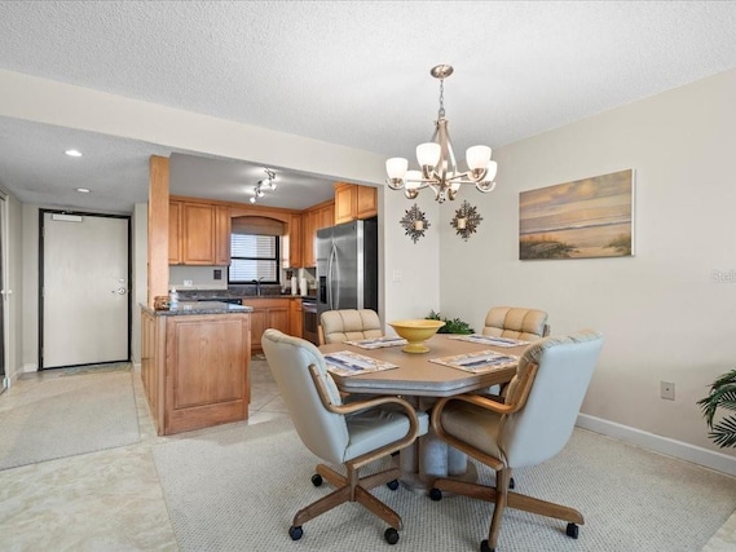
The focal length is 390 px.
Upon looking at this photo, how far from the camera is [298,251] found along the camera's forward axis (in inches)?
255

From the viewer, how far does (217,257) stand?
221 inches

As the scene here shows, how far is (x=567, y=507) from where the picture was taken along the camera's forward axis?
176 cm

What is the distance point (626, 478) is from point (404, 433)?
1.43m

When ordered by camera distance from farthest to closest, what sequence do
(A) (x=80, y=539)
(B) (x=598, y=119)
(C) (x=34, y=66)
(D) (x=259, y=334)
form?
(D) (x=259, y=334) → (B) (x=598, y=119) → (C) (x=34, y=66) → (A) (x=80, y=539)

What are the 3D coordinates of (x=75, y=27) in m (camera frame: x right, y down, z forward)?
(-1.40, -1.19, 1.86)

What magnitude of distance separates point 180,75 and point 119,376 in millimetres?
3649

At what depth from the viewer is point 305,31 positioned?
191cm

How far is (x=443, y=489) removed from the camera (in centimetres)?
195

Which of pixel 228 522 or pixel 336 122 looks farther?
pixel 336 122

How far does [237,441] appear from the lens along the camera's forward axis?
2.71 m

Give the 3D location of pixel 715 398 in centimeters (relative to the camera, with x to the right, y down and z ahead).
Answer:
(177, 63, 204)

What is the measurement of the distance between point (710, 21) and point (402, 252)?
266 cm

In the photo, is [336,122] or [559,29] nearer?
[559,29]

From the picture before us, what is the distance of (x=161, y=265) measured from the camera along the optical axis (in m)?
2.99

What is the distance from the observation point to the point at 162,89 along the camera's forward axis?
2.47 m

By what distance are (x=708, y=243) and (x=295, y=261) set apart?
5.20m

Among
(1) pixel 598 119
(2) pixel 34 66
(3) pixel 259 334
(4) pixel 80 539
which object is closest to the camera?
(4) pixel 80 539

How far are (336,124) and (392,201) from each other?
1.09 m

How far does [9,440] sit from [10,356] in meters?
2.04

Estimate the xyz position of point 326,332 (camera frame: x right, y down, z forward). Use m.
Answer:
(-0.28, 0.38, 2.65)

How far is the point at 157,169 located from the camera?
118 inches
